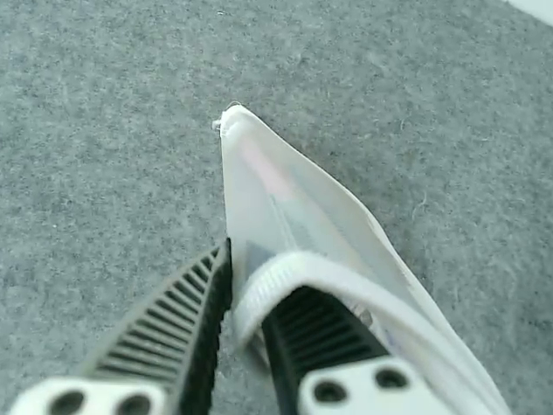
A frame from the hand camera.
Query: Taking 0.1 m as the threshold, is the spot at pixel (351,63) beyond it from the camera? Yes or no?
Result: yes
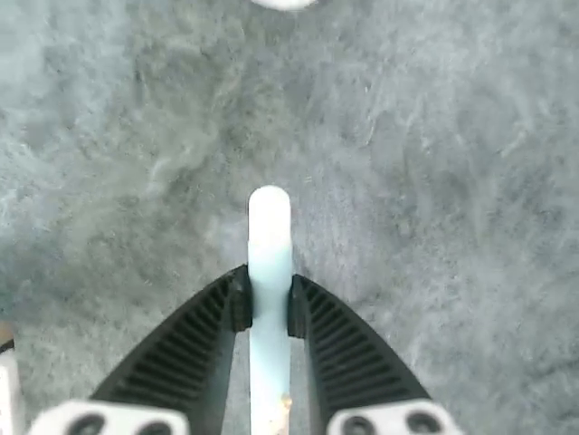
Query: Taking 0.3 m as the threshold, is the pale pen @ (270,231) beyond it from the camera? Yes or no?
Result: no
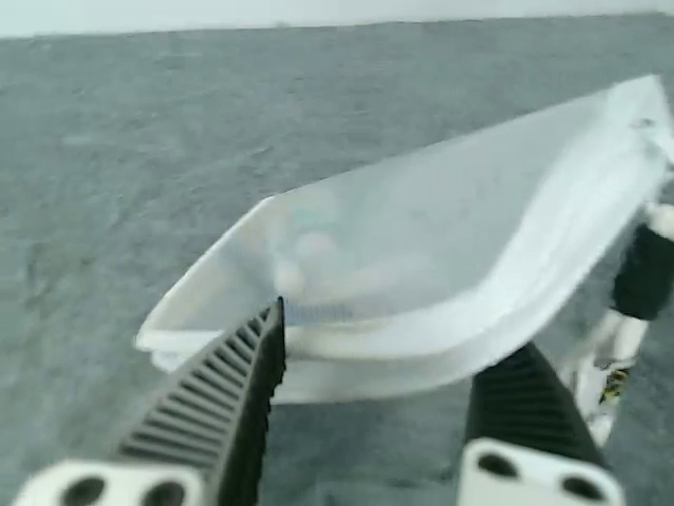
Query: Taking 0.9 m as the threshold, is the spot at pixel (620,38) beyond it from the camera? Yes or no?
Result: no
